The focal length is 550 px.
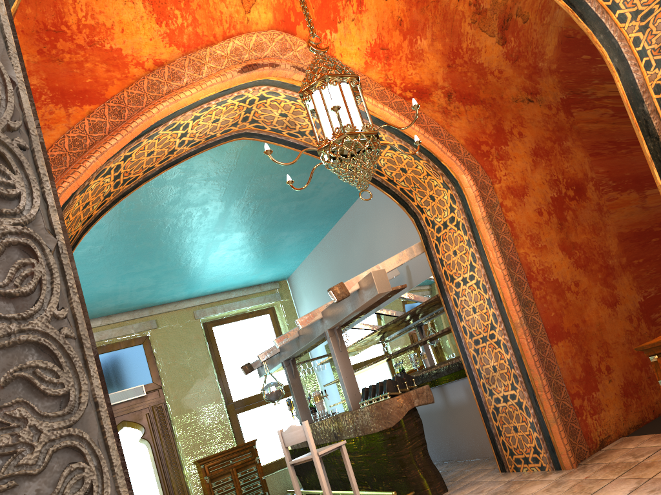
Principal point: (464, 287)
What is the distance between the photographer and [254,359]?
11.8 metres

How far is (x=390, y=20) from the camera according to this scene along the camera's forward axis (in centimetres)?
553

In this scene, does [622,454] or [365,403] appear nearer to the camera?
[622,454]

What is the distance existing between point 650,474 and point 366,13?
496 cm

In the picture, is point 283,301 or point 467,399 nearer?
point 467,399

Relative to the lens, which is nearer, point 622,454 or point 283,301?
point 622,454

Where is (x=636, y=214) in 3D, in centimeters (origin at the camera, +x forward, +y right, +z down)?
(721, 226, -94)

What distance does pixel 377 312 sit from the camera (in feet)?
30.1

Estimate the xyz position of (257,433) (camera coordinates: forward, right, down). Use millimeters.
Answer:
(11384, -4196, 3040)

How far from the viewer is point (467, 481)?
6478 mm

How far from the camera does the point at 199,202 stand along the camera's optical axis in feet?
23.3

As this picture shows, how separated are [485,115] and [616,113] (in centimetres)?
237

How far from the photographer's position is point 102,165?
417cm

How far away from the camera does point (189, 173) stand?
6.29 metres

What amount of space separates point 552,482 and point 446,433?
10.8ft

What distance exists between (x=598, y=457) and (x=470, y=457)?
283 cm

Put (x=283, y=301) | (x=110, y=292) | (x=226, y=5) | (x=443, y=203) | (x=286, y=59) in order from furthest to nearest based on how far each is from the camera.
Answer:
(x=283, y=301), (x=110, y=292), (x=443, y=203), (x=286, y=59), (x=226, y=5)

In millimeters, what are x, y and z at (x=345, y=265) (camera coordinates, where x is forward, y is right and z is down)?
(9937, -2140, -391)

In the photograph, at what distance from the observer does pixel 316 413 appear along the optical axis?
8.16 metres

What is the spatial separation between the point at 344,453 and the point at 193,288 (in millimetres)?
6114

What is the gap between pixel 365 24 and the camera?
17.7 feet

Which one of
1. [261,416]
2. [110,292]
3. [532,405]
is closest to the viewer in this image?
[532,405]

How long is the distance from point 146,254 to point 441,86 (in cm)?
526
